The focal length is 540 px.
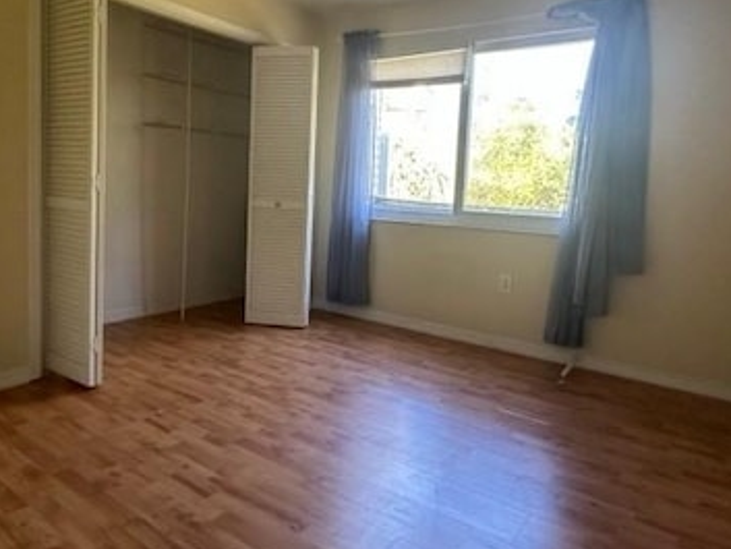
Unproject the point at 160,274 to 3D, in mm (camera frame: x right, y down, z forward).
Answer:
(-1662, -19, 4288)

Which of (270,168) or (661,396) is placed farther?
(270,168)

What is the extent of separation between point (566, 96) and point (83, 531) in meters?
3.36

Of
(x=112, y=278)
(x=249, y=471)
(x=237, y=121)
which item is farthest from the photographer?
(x=237, y=121)

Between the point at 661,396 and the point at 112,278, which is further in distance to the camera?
the point at 112,278

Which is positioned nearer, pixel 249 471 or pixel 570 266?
pixel 249 471

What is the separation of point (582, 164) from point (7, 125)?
3.14 m

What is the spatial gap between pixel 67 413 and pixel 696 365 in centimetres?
329

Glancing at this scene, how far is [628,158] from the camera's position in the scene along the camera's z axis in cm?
312

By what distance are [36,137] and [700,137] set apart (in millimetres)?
3549

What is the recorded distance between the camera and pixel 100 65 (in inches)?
96.6

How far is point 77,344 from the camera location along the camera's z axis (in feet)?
8.94

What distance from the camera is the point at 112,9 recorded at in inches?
143

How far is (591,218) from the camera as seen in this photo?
10.4ft

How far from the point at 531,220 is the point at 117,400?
106 inches

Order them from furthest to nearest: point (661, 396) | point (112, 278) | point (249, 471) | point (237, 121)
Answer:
point (237, 121), point (112, 278), point (661, 396), point (249, 471)

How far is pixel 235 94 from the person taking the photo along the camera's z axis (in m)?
4.57

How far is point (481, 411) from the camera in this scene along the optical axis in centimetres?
277

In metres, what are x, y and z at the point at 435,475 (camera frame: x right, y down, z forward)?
(0.26, 0.75, 2.14)

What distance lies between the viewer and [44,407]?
8.20 feet

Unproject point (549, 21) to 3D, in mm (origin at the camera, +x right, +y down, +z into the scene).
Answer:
(1170, -1627, 3359)

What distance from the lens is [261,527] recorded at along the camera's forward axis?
1743 mm

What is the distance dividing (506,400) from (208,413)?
1.52 meters
